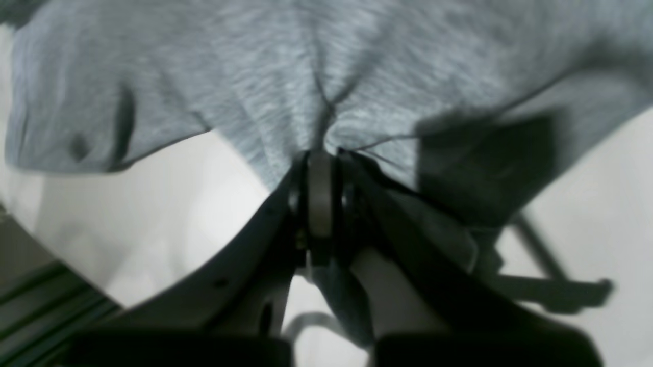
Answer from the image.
[request] is the spot at (261, 229) closer than 130 mm to the camera
Options: Yes | No
[reply] Yes
[request] depth from camera for the spot at (538, 304)
Options: 16 mm | 117 mm | 32 mm | 61 mm
[reply] 117 mm
[request] How far does the spot at (128, 210) lie from the point of view of this shot?
Options: 562 mm | 971 mm | 325 mm | 188 mm
[reply] 188 mm
[request] Give me the range from the camera to the spot at (119, 179).
Options: 90 mm | 129 mm | 183 mm | 64 mm
[reply] 183 mm
